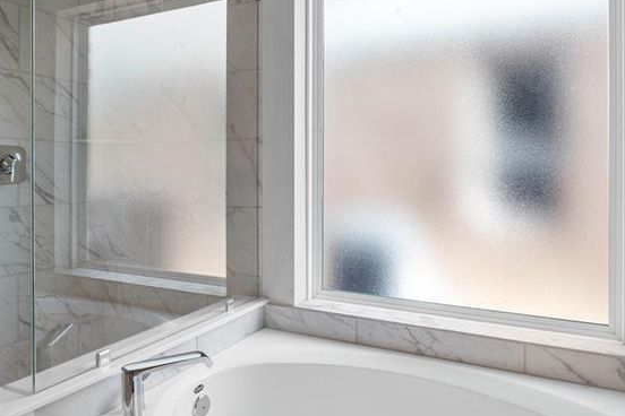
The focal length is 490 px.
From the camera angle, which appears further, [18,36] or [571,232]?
[571,232]

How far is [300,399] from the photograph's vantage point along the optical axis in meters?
1.77

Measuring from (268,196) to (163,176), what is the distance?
1.53 feet

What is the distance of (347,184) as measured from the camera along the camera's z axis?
2070 millimetres

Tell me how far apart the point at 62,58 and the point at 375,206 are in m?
1.23

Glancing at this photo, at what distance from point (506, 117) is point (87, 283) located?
1.52 m

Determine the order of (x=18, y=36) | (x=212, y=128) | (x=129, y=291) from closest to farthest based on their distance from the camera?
1. (x=18, y=36)
2. (x=129, y=291)
3. (x=212, y=128)

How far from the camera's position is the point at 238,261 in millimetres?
2128

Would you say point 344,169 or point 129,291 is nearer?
point 129,291

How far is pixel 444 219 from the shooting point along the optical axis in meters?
1.88

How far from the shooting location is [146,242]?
5.79 ft

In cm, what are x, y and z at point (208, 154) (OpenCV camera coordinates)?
(-42, -22, 200)

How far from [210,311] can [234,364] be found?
0.27m

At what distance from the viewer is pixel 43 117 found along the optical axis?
137 cm

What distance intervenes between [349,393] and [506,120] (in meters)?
1.11

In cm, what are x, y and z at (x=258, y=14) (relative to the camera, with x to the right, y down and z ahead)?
(-23, -83, 207)

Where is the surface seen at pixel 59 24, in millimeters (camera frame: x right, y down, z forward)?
(-721, -525, 1376)

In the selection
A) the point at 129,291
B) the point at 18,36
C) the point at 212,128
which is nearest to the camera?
the point at 18,36

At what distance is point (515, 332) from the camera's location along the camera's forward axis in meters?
1.72

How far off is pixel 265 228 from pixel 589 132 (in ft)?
4.16

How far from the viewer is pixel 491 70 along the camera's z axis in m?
1.76

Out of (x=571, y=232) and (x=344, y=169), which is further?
(x=344, y=169)

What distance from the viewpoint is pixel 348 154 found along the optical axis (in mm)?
2061
